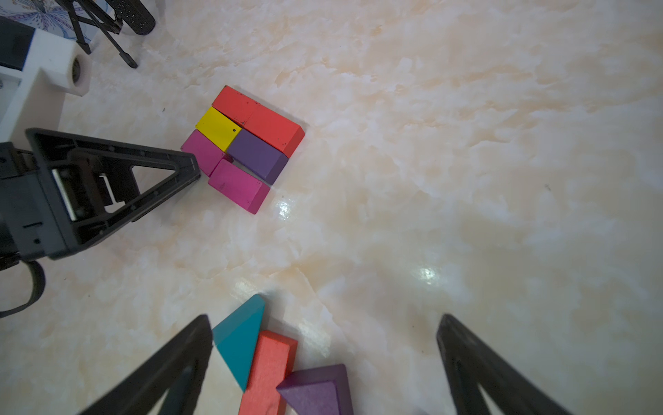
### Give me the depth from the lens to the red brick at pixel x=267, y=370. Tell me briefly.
Approximately 167 millimetres.

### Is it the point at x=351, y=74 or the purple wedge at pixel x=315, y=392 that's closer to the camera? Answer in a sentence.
The purple wedge at pixel x=315, y=392 is nearer.

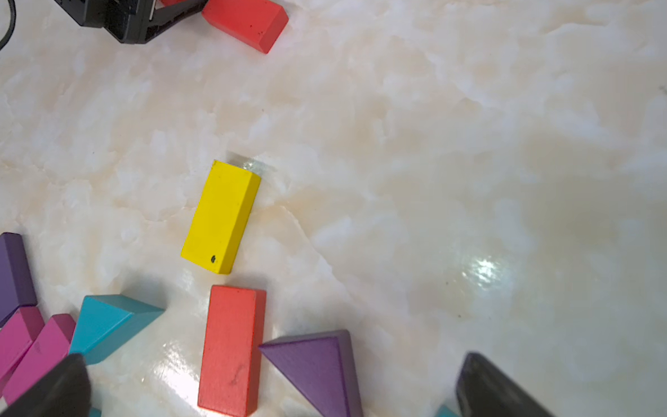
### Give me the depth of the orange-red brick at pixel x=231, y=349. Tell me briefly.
Approximately 208 millimetres.

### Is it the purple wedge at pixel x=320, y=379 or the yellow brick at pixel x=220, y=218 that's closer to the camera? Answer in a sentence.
The purple wedge is nearer.

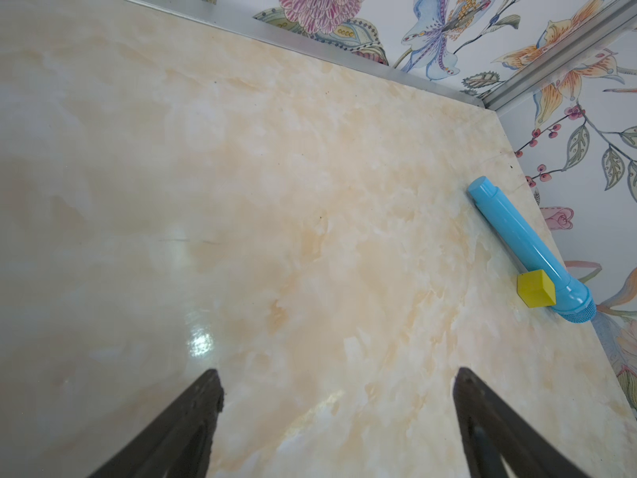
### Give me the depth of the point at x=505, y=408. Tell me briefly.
Approximately 70 millimetres.

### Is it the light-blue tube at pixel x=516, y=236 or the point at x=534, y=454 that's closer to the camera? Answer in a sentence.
The point at x=534, y=454 is nearer.

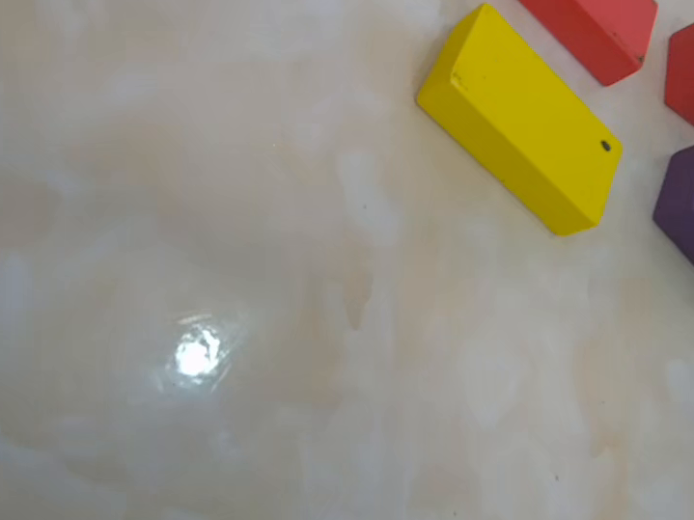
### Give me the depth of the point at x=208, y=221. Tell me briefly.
Approximately 141 millimetres.

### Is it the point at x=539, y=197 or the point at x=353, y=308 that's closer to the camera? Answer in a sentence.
The point at x=353, y=308 is nearer.

